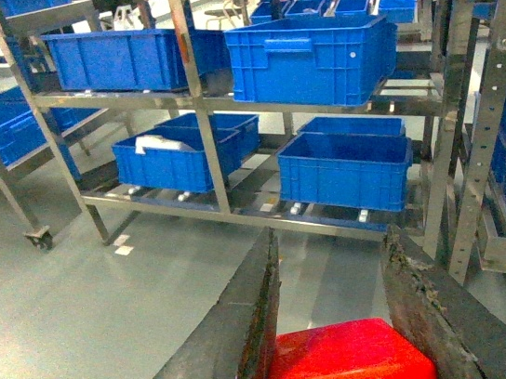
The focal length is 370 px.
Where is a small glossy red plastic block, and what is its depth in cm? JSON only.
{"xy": [360, 359], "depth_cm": 7.1}
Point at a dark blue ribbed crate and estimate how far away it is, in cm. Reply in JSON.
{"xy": [312, 59], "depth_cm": 81.2}
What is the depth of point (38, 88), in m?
1.29
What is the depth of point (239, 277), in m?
0.08
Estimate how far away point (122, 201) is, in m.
1.43
